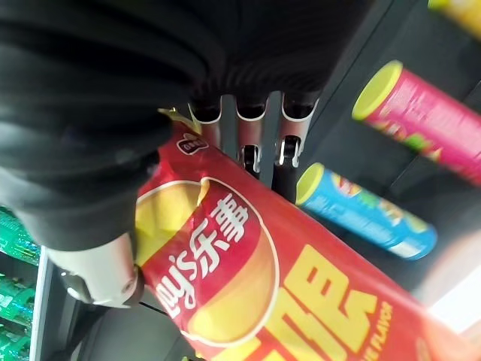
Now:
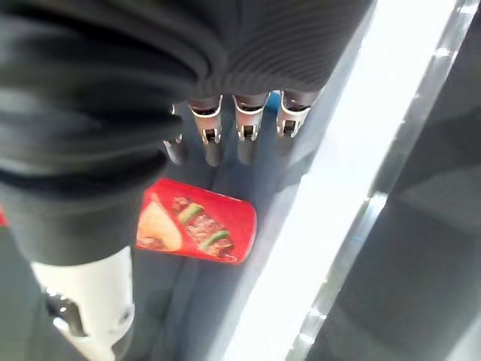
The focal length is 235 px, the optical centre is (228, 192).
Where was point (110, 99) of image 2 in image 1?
on the gripper
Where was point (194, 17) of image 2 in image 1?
on the gripper
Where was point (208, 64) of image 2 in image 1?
on the gripper
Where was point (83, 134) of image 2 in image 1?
on the gripper
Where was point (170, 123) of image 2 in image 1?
on the gripper
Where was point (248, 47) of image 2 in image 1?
on the gripper
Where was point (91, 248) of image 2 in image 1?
on the gripper
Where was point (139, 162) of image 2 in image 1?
on the gripper
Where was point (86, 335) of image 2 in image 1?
on the gripper
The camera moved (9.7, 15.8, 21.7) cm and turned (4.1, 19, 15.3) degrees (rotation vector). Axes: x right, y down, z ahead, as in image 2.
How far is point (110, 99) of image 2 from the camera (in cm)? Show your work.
In image 1: it moves with the camera, so can't triangulate
Depth by eye ≈ 4.7 cm
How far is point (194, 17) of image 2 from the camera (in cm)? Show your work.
In image 1: it moves with the camera, so can't triangulate
Depth by eye ≈ 4.9 cm
